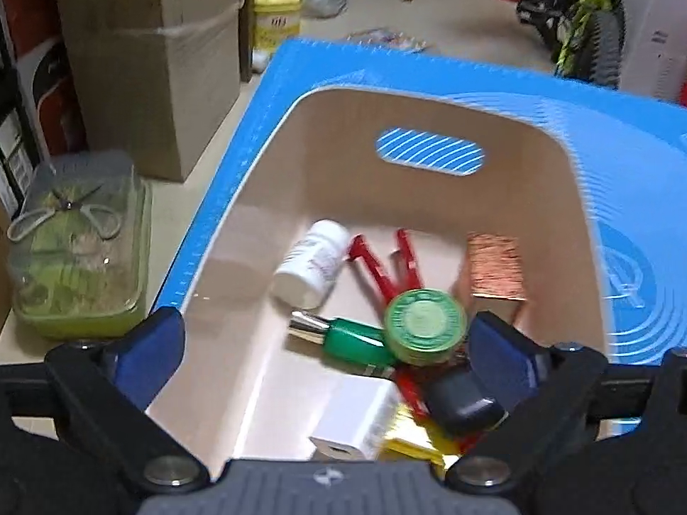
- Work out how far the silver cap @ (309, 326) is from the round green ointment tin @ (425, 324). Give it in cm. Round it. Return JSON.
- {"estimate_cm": 8}
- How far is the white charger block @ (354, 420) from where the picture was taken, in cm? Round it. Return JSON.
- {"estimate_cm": 26}
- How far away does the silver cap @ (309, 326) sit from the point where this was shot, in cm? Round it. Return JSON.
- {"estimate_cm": 34}
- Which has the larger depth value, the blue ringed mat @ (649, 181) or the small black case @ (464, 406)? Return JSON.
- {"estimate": "blue ringed mat"}
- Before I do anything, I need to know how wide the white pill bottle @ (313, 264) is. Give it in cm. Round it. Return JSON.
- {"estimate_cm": 4}
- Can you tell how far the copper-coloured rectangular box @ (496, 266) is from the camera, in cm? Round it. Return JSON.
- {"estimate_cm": 34}
